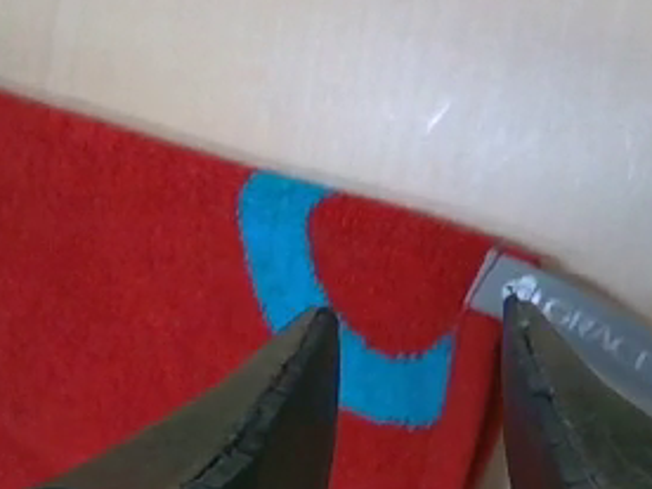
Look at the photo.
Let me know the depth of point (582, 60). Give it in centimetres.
18.6 cm

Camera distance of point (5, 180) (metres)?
0.273 m

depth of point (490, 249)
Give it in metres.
0.193 m

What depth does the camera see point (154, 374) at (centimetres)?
24.5 cm

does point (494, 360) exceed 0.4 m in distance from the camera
No

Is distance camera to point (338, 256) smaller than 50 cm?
Yes

